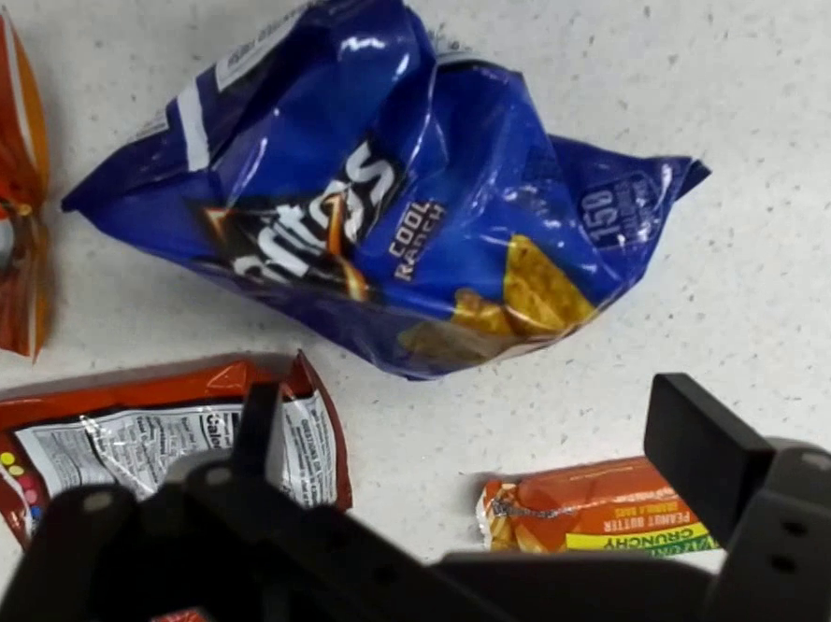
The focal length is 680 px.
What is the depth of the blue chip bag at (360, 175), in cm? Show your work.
Physical span: about 12.8 cm
Opposite edges: (189, 82), (604, 307)
Span in pixels = sqrt((604 - 189)^2 + (307 - 82)^2) = 472 px
Depth = focal length * physical span / span in pixels = 680 * 12.8 / 472 = 18.4 cm
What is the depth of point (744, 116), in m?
0.211
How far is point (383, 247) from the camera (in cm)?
17.9
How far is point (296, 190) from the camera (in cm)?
17.1
